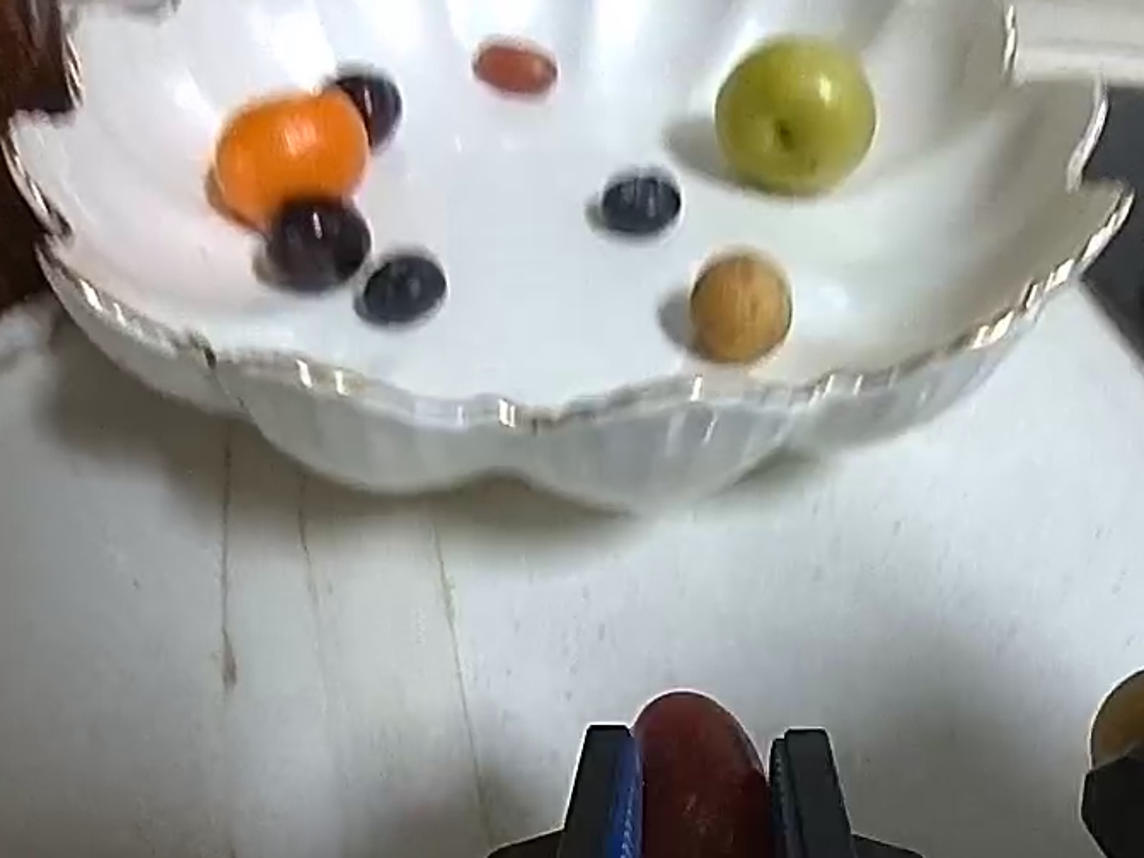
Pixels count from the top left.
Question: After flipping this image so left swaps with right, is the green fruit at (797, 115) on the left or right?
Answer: Left

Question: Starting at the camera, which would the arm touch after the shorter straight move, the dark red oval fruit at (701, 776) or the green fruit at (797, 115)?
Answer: The dark red oval fruit

